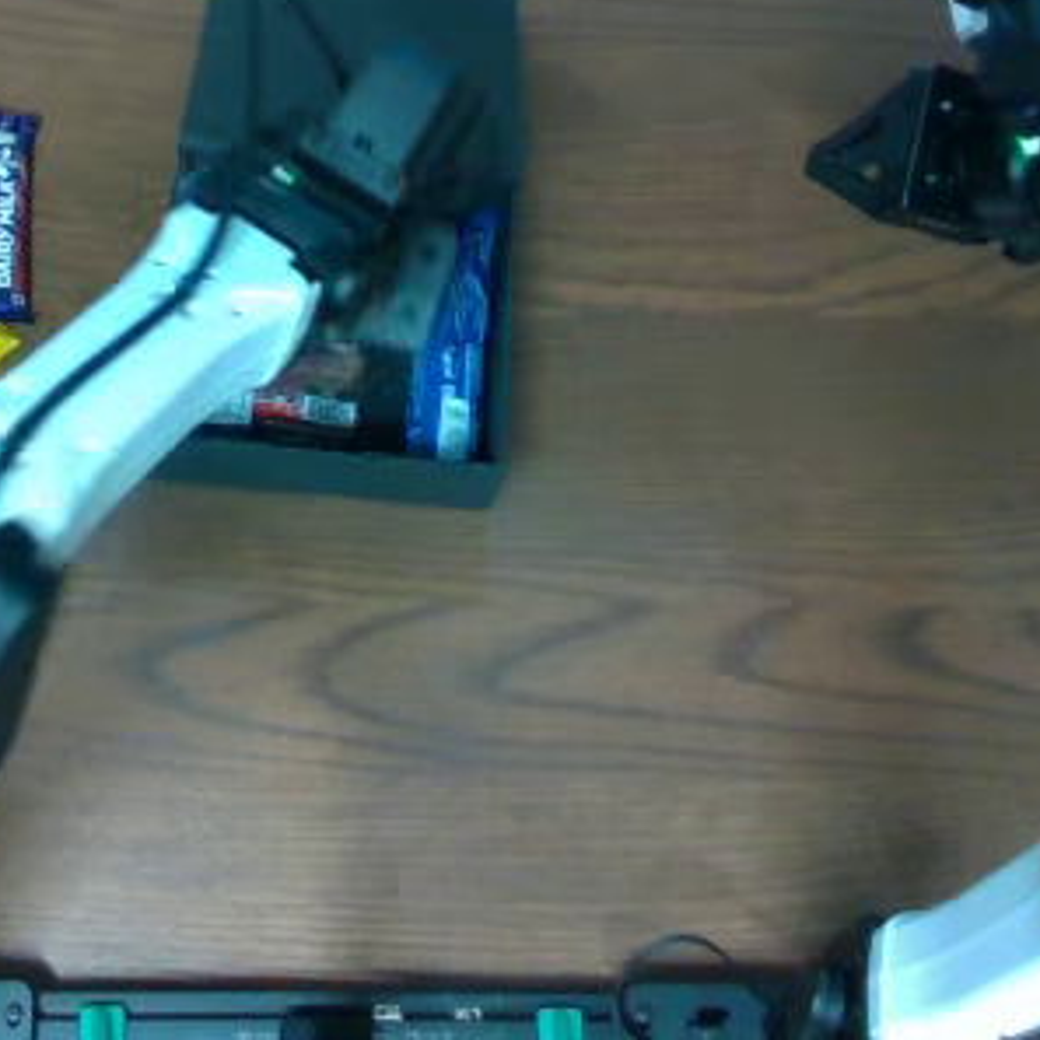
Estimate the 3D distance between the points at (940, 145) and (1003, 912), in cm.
32.0
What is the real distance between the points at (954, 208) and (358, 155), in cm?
26.8
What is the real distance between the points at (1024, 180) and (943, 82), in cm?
5.7
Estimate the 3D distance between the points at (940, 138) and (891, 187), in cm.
3.0
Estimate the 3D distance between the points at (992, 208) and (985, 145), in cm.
2.8
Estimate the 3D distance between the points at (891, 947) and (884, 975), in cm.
1.2
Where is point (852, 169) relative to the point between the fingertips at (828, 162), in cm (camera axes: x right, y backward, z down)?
1.0, 0.7, 0.4
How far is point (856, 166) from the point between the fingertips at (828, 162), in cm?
1.4
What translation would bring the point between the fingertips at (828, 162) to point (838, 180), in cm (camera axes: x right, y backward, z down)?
-0.4, 2.8, 1.3
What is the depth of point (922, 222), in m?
0.707
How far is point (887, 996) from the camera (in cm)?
66.3
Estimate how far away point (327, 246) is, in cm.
60.7
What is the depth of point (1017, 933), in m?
0.570
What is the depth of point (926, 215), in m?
0.699
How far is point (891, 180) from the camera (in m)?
0.698
